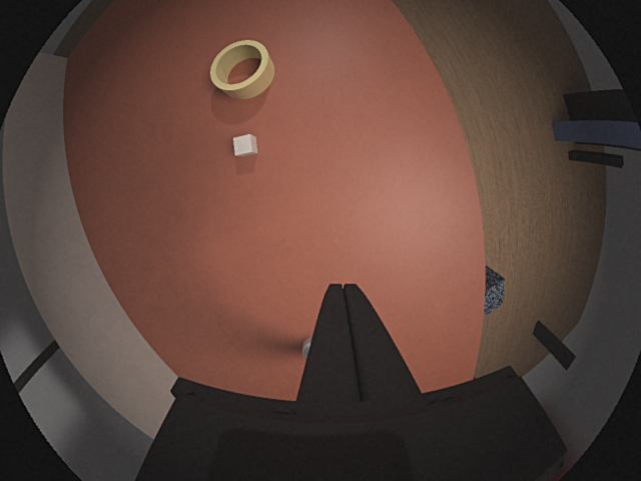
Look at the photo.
straight-line distance the block at x=245, y=145 to the spot at pixel x=551, y=256: 2.732 m
straight-line distance the spot at pixel x=370, y=229 to the spot at pixel x=477, y=81: 1.522 m
straight-line distance the spot at pixel x=361, y=283 to the spot at pixel x=417, y=125: 0.301 m
straight-line distance the spot at pixel x=457, y=163 to the spot at pixel x=164, y=110: 0.568 m
more distant: the spot at pixel x=477, y=81 or the spot at pixel x=417, y=125: The spot at pixel x=477, y=81
